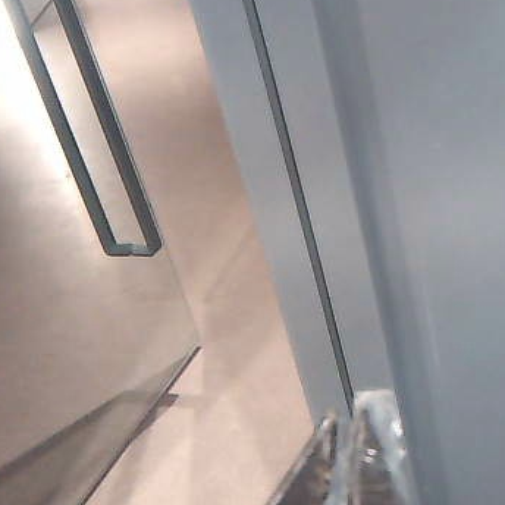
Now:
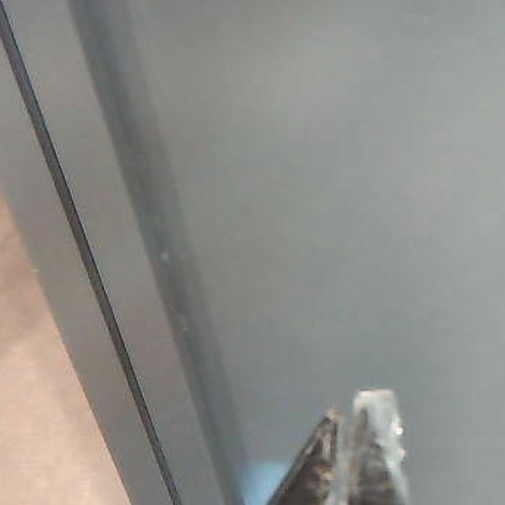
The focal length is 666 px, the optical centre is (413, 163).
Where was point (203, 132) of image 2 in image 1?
[469, 451]
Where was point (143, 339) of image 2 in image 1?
out of view
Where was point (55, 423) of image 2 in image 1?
[256, 474]
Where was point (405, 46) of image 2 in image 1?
out of view
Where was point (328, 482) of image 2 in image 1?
on the gripper
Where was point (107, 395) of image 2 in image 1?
out of view
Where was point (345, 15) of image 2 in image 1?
out of view
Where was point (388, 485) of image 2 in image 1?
on the gripper
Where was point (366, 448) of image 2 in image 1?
on the gripper
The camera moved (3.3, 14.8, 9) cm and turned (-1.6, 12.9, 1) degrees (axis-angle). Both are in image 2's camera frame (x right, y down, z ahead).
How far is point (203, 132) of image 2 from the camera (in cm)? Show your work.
Same point in image 1: (469, 451)
Lens distortion: small
Without the rotation = (469, 451) rotated by (1.6, -12.9, -1) degrees = (323, 431)
Shift in y = 431 - 132 = 299 px
Pixels from centre = 431 - 163 = 268 px
Depth = (focal length * move down - pixels from centre * move ahead) / shift = (666 * 14.8 - 268 * 9) / 299 = (9856.8 - 2412) / 299 = 7444.8 / 299 = 24.9 cm
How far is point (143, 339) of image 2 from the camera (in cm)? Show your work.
Same point in image 1: out of view, so can't triangulate
Depth ≈ 29.4 cm
